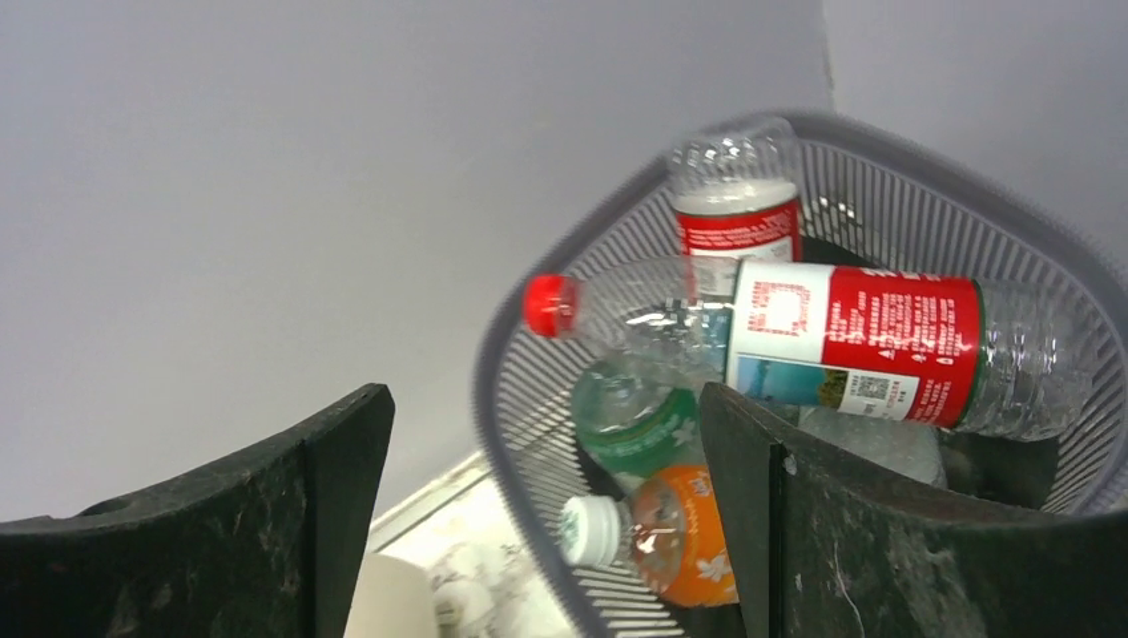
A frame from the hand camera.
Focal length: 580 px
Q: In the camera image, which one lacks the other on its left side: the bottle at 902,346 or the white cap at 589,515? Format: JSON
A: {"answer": "the white cap"}
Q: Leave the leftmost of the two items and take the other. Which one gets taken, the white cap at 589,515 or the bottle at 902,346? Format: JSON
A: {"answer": "the bottle"}
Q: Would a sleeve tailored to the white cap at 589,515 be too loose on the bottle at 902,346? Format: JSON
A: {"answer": "no"}
